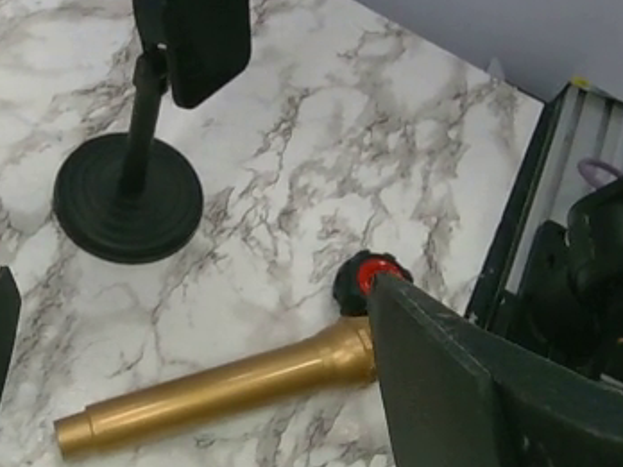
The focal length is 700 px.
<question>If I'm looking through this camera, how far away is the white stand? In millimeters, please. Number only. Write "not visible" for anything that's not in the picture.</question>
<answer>not visible</answer>
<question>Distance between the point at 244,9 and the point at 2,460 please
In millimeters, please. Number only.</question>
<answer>297</answer>
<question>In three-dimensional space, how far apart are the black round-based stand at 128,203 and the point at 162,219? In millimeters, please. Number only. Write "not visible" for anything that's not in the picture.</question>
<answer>28</answer>
